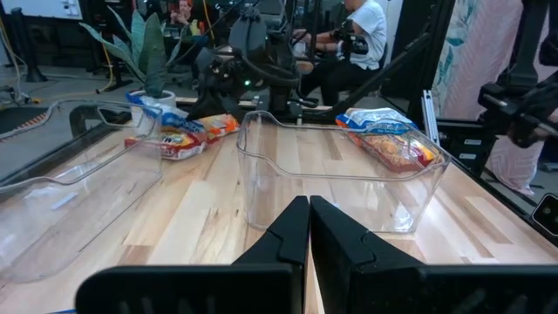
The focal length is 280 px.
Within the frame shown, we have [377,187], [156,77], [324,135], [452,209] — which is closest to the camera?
[377,187]

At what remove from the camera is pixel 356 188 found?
0.342 m

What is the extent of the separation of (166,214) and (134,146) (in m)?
0.105

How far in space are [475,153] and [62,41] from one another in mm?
5801

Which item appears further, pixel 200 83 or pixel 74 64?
pixel 74 64

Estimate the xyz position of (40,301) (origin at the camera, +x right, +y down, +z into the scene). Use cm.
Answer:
(-21.7, 12.8, 25.1)

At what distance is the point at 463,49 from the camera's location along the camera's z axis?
333.8 centimetres

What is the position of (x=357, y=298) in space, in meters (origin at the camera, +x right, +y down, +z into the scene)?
(0.016, 0.029, 0.058)

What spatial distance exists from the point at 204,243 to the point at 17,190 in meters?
0.205

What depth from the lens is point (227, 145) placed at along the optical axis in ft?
2.014

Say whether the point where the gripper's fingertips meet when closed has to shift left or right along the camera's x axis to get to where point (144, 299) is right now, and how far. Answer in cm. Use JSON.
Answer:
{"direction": "left", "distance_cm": 2.8}

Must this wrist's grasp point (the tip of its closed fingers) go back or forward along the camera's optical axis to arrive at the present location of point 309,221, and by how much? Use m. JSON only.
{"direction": "back", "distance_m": 0.025}

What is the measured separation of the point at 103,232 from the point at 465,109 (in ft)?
12.358

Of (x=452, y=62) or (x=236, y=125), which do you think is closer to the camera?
(x=236, y=125)

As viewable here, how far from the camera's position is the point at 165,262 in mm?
303

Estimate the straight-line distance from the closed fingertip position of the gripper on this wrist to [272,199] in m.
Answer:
0.236

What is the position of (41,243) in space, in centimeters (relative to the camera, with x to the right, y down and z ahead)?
(-27.0, 9.5, 31.3)

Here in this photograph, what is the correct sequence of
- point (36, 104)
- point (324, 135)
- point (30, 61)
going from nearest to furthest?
point (324, 135) < point (36, 104) < point (30, 61)

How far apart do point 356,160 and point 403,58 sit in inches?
13.62

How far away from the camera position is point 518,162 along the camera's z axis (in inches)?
91.83

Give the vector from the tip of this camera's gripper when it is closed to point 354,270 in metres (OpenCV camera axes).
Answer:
(0.005, 0.004, -0.051)

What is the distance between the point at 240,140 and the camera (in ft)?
1.164

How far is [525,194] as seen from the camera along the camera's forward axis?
235.6 cm

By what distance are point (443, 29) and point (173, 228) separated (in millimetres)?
756

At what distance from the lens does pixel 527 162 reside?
2.267 meters

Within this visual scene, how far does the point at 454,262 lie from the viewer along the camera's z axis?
0.333 m

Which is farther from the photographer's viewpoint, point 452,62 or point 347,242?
point 452,62
